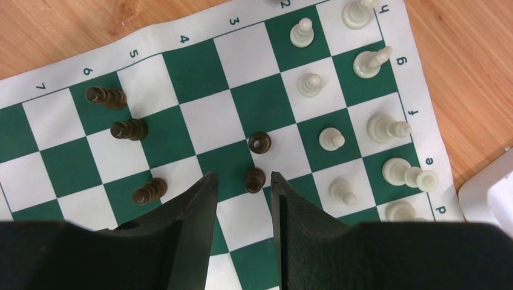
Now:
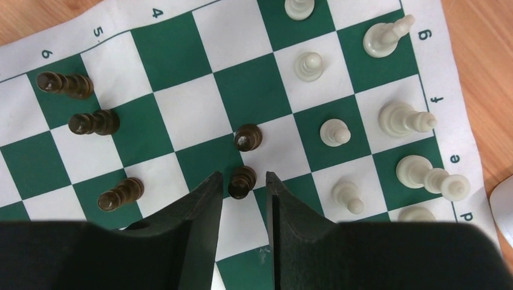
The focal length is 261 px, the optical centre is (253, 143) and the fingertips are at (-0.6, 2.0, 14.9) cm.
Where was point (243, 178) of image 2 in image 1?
[256, 175]
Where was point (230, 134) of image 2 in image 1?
[244, 140]
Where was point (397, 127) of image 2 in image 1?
[382, 134]
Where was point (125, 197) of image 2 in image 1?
[154, 193]
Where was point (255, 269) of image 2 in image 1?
[264, 258]
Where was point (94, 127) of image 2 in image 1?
[130, 132]
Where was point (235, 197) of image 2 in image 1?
[251, 192]
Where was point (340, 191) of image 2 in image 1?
[336, 188]
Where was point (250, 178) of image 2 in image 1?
[261, 177]
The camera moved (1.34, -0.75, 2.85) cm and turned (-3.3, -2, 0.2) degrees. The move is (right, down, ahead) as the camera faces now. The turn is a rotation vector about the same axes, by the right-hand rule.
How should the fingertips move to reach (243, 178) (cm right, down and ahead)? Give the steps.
In image 1: (256, 175)
Lens distortion: small
Corrected for the turn = (256, 175) rotated by (3.3, 2, -0.2) degrees = (265, 160)
Shift in x = 265 − 243 = 22 px
Pixels from centre = 265 − 253 = 12 px
Depth = (focal length × move right − pixels from centre × move ahead) / shift = (261 × 1.34 − 12 × 2.85) / 22 = (349.74 − 34.2) / 22 = 315.54 / 22 = 14.3 cm
Right of the camera = (x − centre x) × depth / focal length = (243 − 253) × 14.3 / 261 = -0.5 cm
Down from the camera = (y − centre y) × depth / focal length = (178 − 143) × 14.3 / 261 = 1.9 cm
Offset = (right, down, depth) − fingertips = (-0.5, 1.9, 14.3) − (-0.6, 2.0, 14.9) = (0.1, -0.1, -0.6) cm
If I closed now, would that point be between the fingertips? yes
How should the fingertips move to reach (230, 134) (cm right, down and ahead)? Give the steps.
In image 1: (244, 140)
Lens distortion: small
Corrected for the turn = (244, 140) rotated by (3.3, 2, -0.2) degrees = (253, 125)
Shift in x = 253 − 230 = 23 px
Pixels from centre = 253 − 253 = 0 px
Depth = (focal length × move right − pixels from centre × move ahead) / shift = (261 × 1.34 − 0 × 2.85) / 23 = (349.74 − 0) / 23 = 349.74 / 23 = 15.2 cm
Right of the camera = (x − centre x) × depth / focal length = (230 − 253) × 15.2 / 261 = -1.3 cm
Down from the camera = (y − centre y) × depth / focal length = (134 − 143) × 15.2 / 261 = -0.5 cm
Offset = (right, down, depth) − fingertips = (-1.3, -0.5, 15.2) − (-0.6, 2.0, 14.9) = (-0.7, -2.5, 0.3) cm
If I closed now, would that point be between the fingertips? no
